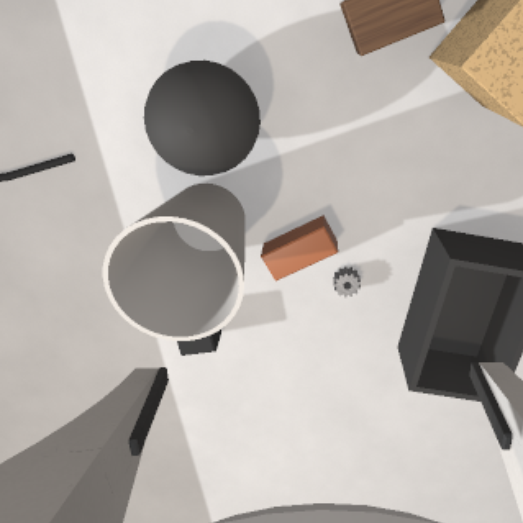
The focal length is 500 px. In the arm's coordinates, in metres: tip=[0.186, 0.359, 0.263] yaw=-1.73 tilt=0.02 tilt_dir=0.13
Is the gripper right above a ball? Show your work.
Ball: pixel (202, 117)
Where the gripper would land: (316, 139)
Offset right in the image ≈ -0.063 m
Offset up in the image ≈ 0.029 m
Image right, in the arm's axes = (cos(yaw), sin(yaw)) = (cos(-1.73), sin(-1.73)) = (-0.159, -0.987)
Image up, in the arm's axes = (-sin(yaw), cos(yaw)) = (0.987, -0.159)
Move = offset right * image right + offset up * image up = -0.063 * (-0.159, -0.987) + 0.029 * (0.987, -0.159) = (0.039, 0.058) m
Goal = tip + move = (0.186, 0.359) + (0.039, 0.058) = (0.225, 0.417) m
Distance to move = sqrt(0.039^2 + 0.058^2) = 0.070 m
Lined up (within 0.02 m)? 0.070 >= 0.02, so no
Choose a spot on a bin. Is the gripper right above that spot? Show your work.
Bin: pixel (469, 310)
Where the gripper would land: (316, 139)
Offset right in the image ≈ 0.121 m
Offset up in the image ≈ -0.141 m
Image right, in the arm's axes = (cos(yaw), sin(yaw)) = (cos(-1.73), sin(-1.73)) = (-0.159, -0.987)
Image up, in the arm's axes = (-sin(yaw), cos(yaw)) = (0.987, -0.159)
Move = offset right * image right + offset up * image up = 0.121 * (-0.159, -0.987) + (-0.141) * (0.987, -0.159) = (-0.158, -0.097) m
Goal = tip + move = (0.186, 0.359) + (-0.158, -0.097) = (0.028, 0.262) m
Distance to move = sqrt((-0.158)^2 + (-0.097)^2) = 0.185 m
Lined up (within 0.02 m)? 0.185 >= 0.02, so no
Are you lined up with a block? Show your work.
Block: pixel (299, 248)
Where the gripper would land: (316, 139)
Offset right in the image ≈ -0.014 m
Offset up in the image ≈ -0.073 m
Image right, in the arm's axes = (cos(yaw), sin(yaw)) = (cos(-1.73), sin(-1.73)) = (-0.159, -0.987)
Image up, in the arm's axes = (-sin(yaw), cos(yaw)) = (0.987, -0.159)
Move = offset right * image right + offset up * image up = -0.014 * (-0.159, -0.987) + (-0.073) * (0.987, -0.159) = (-0.070, 0.025) m
Goal = tip + move = (0.186, 0.359) + (-0.070, 0.025) = (0.116, 0.384) m
Distance to move = sqrt((-0.070)^2 + 0.025^2) = 0.074 m
Lined up (within 0.02 m)? 0.074 >= 0.02, so no
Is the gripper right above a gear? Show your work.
Gear: pixel (346, 281)
Where the gripper would land: (316, 139)
Offset right in the image ≈ 0.021 m
Offset up in the image ≈ -0.107 m
Image right, in the arm's axes = (cos(yaw), sin(yaw)) = (cos(-1.73), sin(-1.73)) = (-0.159, -0.987)
Image up, in the arm's axes = (-sin(yaw), cos(yaw)) = (0.987, -0.159)
Move = offset right * image right + offset up * image up = 0.021 * (-0.159, -0.987) + (-0.107) * (0.987, -0.159) = (-0.109, -0.004) m
Goal = tip + move = (0.186, 0.359) + (-0.109, -0.004) = (0.077, 0.355) m
Distance to move = sqrt((-0.109)^2 + (-0.004)^2) = 0.109 m
Lined up (within 0.02 m)? 0.109 >= 0.02, so no
